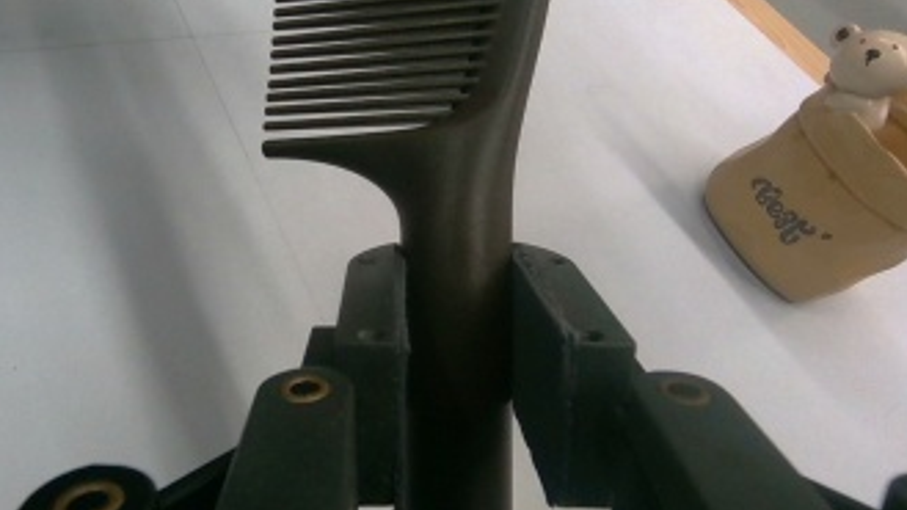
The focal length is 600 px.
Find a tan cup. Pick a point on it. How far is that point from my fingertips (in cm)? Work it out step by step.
Where the fingertips would meet: at (448, 313), depth ~ 11.2 cm
Tan cup: at (833, 197), depth ~ 23.9 cm
Forward = object depth - fingertip depth = 23.9 - 11.2 = 12.7 cm
Right of the fingertips ~ 16.6 cm
Down from the fingertips ~ -3.7 cm
Straight-line distance = sqrt(forward**2 + right**2 + down**2) = sqrt(12.7**2 + 16.6**2 + (-3.7)**2) = 21.2 cm
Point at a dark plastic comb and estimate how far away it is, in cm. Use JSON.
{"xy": [409, 26], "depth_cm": 9.2}
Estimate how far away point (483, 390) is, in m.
0.089
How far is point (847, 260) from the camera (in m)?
0.248
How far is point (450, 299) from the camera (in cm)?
8.9
